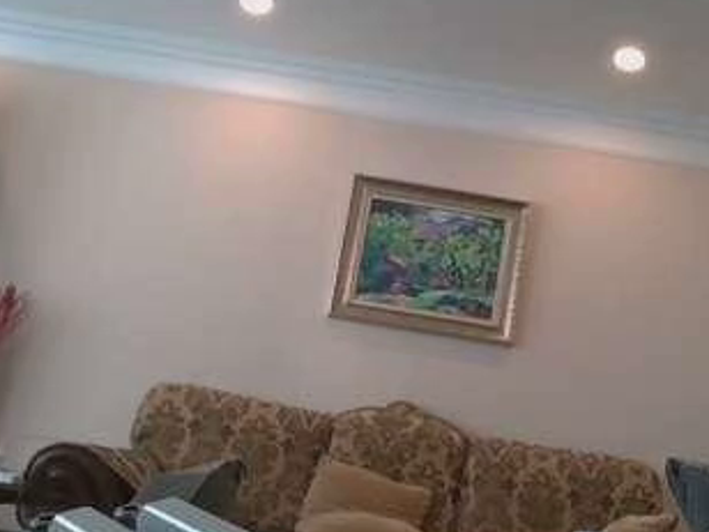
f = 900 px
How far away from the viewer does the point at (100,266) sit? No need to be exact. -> Approx. 4.0 m.
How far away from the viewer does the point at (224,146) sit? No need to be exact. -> Approx. 4.1 m.
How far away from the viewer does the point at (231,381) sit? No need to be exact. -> Approx. 3.8 m.
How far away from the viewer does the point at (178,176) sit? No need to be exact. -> Approx. 4.1 m.
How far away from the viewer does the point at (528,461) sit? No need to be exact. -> Approx. 3.4 m.
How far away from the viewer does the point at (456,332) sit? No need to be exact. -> Approx. 3.9 m.
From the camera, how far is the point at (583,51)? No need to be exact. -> Approx. 3.6 m.
